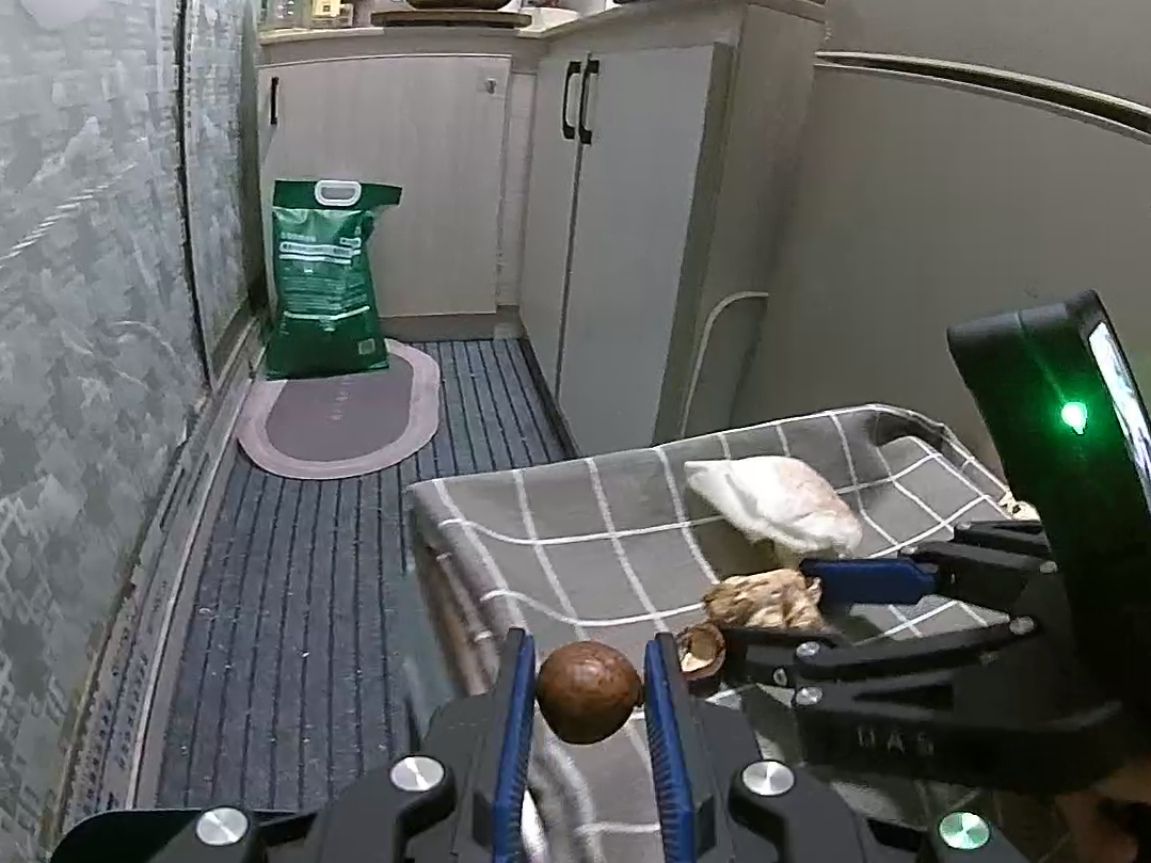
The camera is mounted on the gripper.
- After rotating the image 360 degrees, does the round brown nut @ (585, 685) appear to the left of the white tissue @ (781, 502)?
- yes
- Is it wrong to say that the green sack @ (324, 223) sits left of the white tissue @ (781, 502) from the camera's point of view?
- no
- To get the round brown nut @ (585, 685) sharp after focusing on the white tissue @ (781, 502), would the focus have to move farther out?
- no
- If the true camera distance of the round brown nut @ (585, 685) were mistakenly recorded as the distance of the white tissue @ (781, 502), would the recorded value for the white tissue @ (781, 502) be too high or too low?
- too low
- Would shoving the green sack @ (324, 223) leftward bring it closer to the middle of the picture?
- no
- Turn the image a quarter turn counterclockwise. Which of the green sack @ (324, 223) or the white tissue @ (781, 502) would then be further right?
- the white tissue
